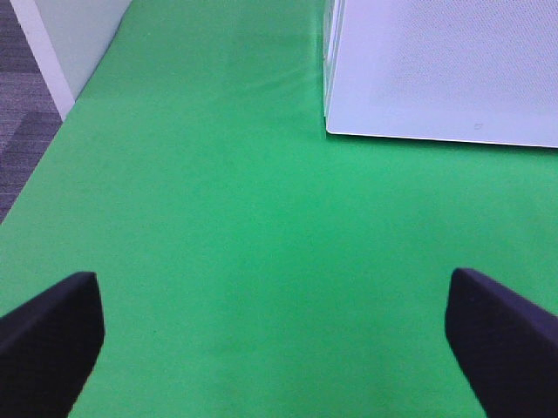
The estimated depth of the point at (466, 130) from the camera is 21.1 inches.
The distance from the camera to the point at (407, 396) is 14.1 inches.
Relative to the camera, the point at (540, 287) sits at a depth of 16.7 inches.
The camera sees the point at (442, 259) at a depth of 17.5 inches.
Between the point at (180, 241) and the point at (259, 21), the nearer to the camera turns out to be the point at (180, 241).
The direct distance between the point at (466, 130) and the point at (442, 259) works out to 7.2 inches.
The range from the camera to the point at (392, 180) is 20.3 inches.
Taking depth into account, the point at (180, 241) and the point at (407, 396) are 10.1 inches apart.
